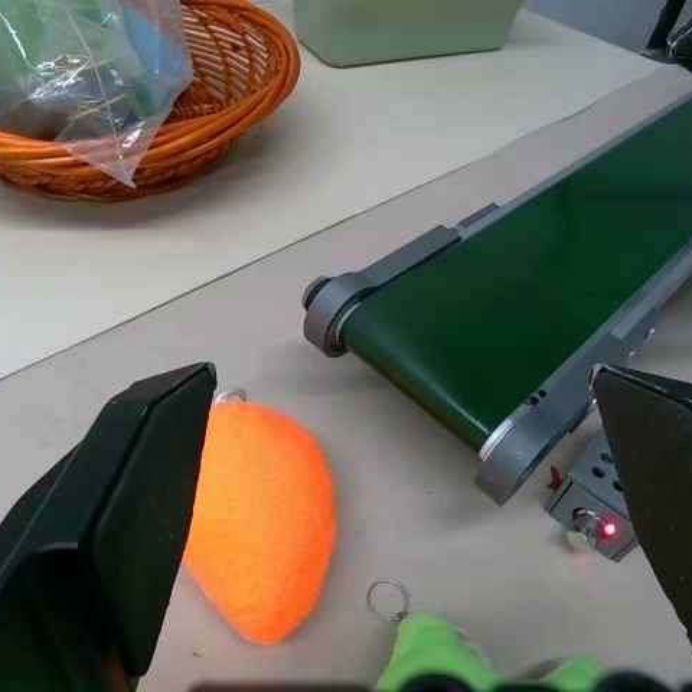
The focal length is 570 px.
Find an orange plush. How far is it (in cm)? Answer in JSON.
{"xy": [260, 548], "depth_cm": 20.0}
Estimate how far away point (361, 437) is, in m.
0.278
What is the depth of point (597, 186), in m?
0.334
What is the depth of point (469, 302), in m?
0.257
